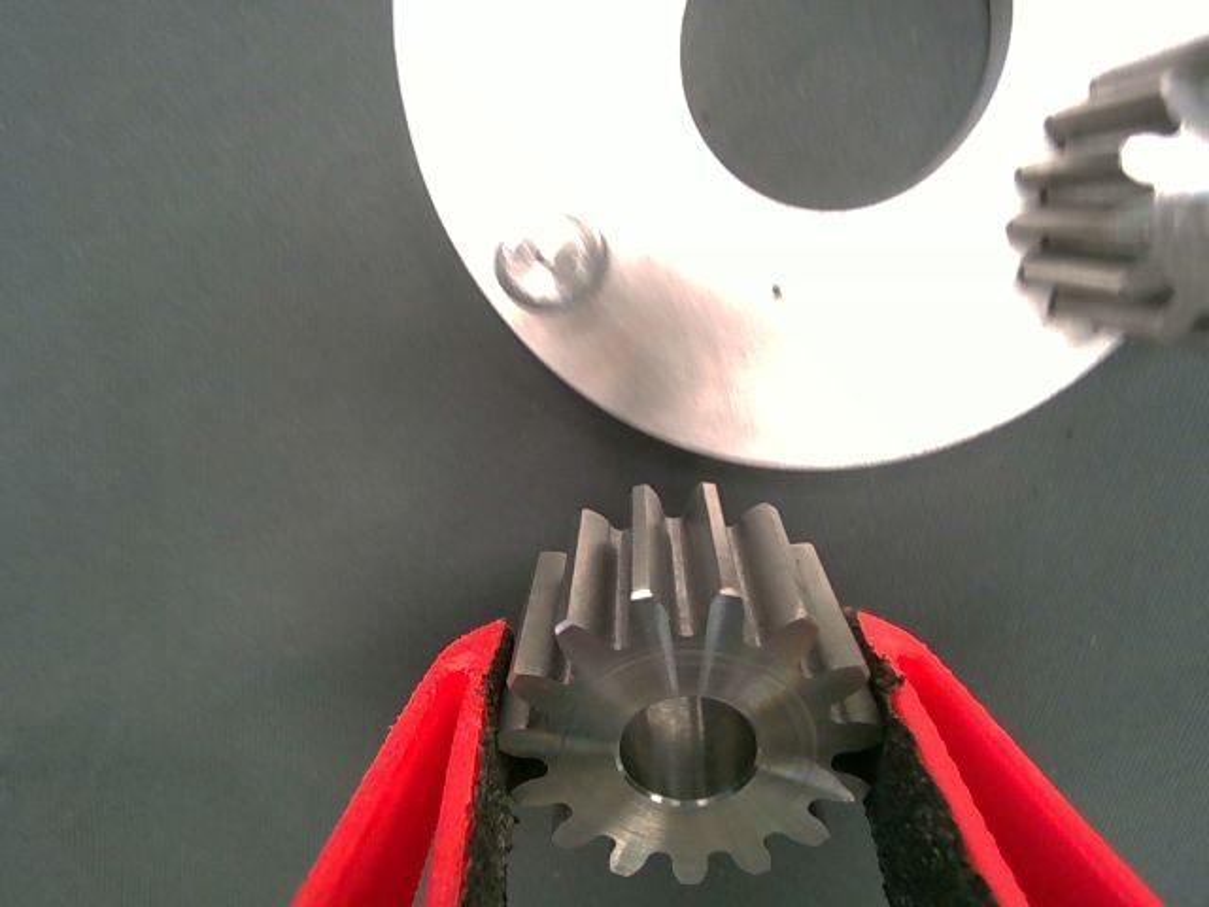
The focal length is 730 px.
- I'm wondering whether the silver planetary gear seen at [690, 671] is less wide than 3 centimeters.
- no
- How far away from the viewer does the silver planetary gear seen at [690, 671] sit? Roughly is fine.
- ~8 centimeters
